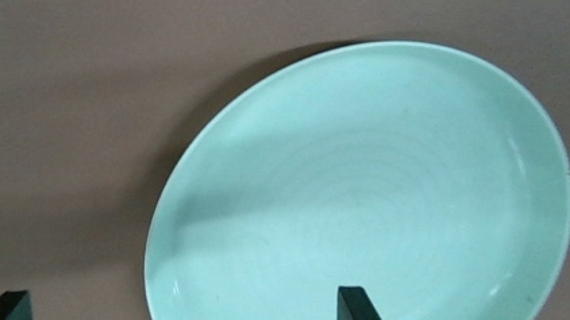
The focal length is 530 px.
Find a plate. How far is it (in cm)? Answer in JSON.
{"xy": [397, 169], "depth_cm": 22.9}
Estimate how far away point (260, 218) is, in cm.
22.8
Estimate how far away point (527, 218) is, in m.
0.24
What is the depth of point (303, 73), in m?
0.21
